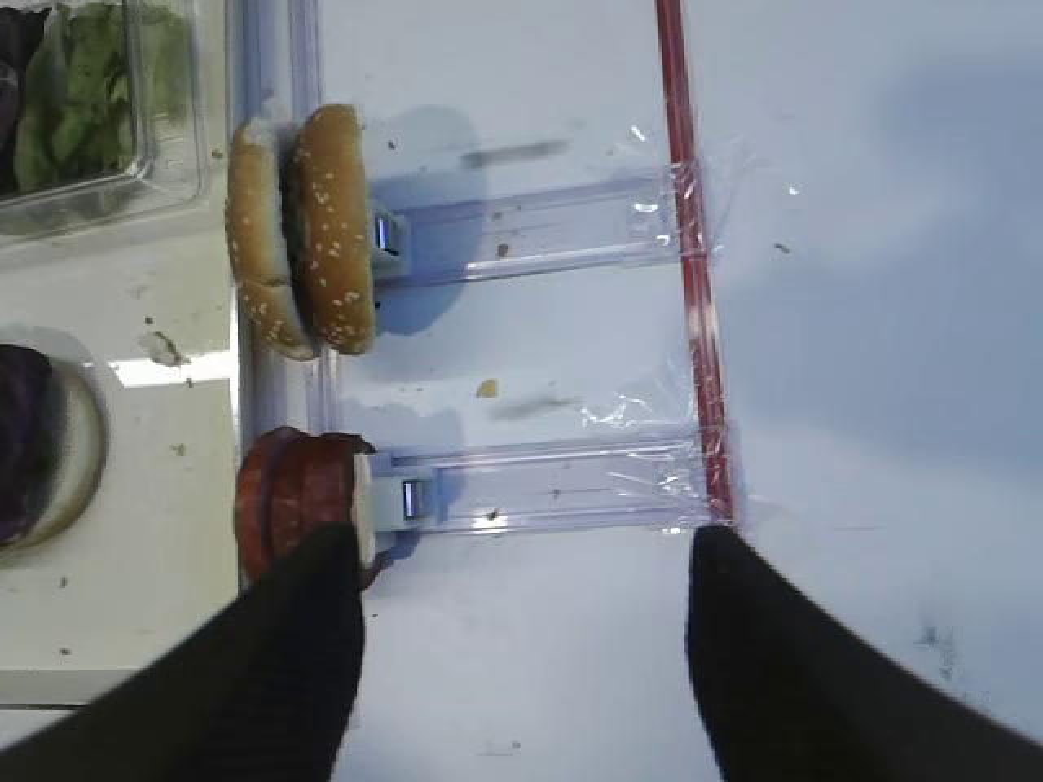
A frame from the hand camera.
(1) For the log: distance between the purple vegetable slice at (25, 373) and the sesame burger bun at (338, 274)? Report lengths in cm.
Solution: 17.3
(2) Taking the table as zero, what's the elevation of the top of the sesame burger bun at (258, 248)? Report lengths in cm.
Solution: 9.4
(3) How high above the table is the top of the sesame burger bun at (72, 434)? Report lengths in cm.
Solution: 1.8
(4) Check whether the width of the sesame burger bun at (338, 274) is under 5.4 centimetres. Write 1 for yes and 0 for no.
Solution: 1
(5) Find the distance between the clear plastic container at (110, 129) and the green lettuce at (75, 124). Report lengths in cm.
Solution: 1.4
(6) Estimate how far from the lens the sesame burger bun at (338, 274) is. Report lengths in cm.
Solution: 26.7
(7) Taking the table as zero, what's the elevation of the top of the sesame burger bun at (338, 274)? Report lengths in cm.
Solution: 8.5
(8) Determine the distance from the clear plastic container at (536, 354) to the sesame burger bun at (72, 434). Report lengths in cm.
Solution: 20.9
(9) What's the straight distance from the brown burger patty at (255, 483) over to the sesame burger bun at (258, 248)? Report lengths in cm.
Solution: 8.4
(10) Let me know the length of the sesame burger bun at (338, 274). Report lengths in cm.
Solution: 8.7
